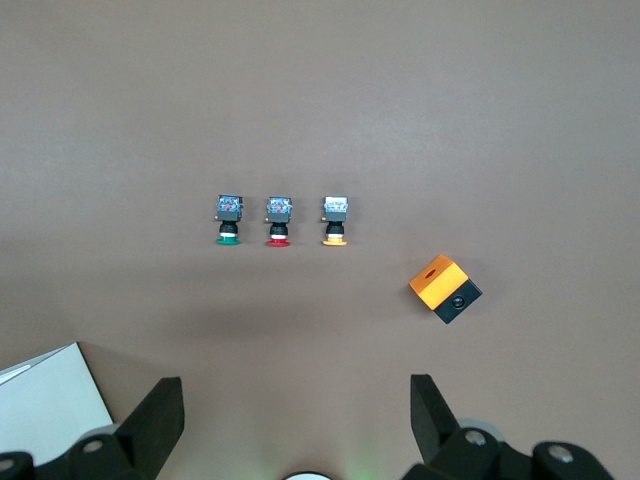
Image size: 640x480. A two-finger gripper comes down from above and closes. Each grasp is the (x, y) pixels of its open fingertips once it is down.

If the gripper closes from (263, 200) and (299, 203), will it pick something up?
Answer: Yes

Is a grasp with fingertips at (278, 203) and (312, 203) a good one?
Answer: No

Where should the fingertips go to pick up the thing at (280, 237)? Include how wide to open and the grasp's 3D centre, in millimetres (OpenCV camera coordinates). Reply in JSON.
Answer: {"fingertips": [[264, 220], [297, 221]], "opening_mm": 54, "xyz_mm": [-68, -34, 629]}

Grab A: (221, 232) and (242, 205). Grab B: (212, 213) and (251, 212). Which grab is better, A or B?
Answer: B

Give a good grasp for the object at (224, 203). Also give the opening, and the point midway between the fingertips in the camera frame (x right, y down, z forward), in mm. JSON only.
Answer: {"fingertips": [[215, 218], [249, 219]], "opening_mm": 56, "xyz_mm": [-147, -36, 630]}

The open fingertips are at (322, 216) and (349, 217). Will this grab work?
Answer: Yes

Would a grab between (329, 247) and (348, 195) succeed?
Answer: Yes

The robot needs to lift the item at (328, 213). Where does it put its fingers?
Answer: [[319, 220], [352, 220]]

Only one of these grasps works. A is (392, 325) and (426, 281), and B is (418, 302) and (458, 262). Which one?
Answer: B

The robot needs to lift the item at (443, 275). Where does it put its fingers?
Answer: [[423, 308], [467, 269]]

